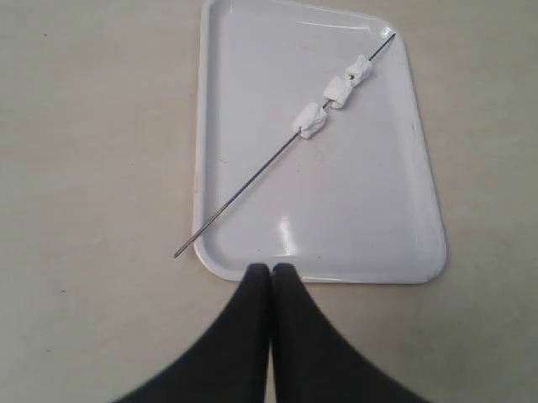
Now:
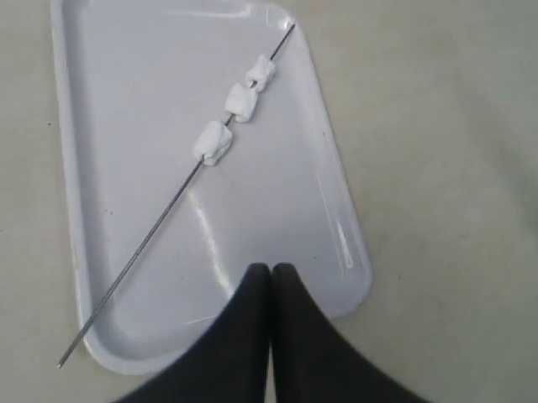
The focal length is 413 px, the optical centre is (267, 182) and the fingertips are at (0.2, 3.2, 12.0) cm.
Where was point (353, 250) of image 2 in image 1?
[430, 230]
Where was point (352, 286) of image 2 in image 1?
[425, 262]
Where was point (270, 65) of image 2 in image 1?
[367, 64]
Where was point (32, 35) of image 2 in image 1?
[186, 32]
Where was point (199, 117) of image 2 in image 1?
[301, 99]
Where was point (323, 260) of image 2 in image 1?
[398, 234]
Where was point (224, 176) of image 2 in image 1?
[317, 150]
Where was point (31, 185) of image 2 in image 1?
[173, 133]
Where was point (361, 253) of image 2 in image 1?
[438, 235]
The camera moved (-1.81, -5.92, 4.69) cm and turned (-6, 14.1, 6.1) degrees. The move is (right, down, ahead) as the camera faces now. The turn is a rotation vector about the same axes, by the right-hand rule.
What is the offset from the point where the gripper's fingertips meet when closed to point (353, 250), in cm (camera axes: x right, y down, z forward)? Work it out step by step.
Same point in image 1: (430, 230)
Lens distortion: small
Corrected for the turn = (430, 230) rotated by (6, -14.1, -6.1) degrees = (322, 174)
Shift in y = 174 - 250 = -76 px
Pixels from centre = 174 - 182 = -8 px
Depth = (focal length * move down - pixels from centre * move ahead) / shift = (413 * (-5.92) - (-8) * 4.69) / (-76) = (-2444.96 - (-37.52)) / (-76) = -2407.44 / (-76) = 31.7 cm
Right of the camera = (x - centre x) * depth / focal length = (353 - 267) * 31.7 / 413 = 6.6 cm
Down from the camera = (y - centre y) * depth / focal length = (250 - 182) * 31.7 / 413 = 5.2 cm
From the fingertips = (right, down, depth) - fingertips = (6.6, 5.2, 31.7) - (0.2, 3.2, 12.0) = (6.4, 2.0, 19.7) cm
Between the fingers? no
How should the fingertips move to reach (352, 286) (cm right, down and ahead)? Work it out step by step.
Same point in image 1: (425, 262)
Lens distortion: small
Corrected for the turn = (425, 262) rotated by (6, -14.1, -6.1) degrees = (320, 204)
Shift in y = 204 - 286 = -82 px
Pixels from centre = 204 - 182 = 22 px
Depth = (focal length * move down - pixels from centre * move ahead) / shift = (413 * (-5.92) - 22 * 4.69) / (-82) = (-2444.96 - 103.18) / (-82) = -2548.14 / (-82) = 31.1 cm
Right of the camera = (x - centre x) * depth / focal length = (352 - 267) * 31.1 / 413 = 6.4 cm
Down from the camera = (y - centre y) * depth / focal length = (286 - 182) * 31.1 / 413 = 7.8 cm
From the fingertips = (right, down, depth) - fingertips = (6.4, 7.8, 31.1) - (0.2, 3.2, 12.0) = (6.2, 4.6, 19.1) cm
Between the fingers? no
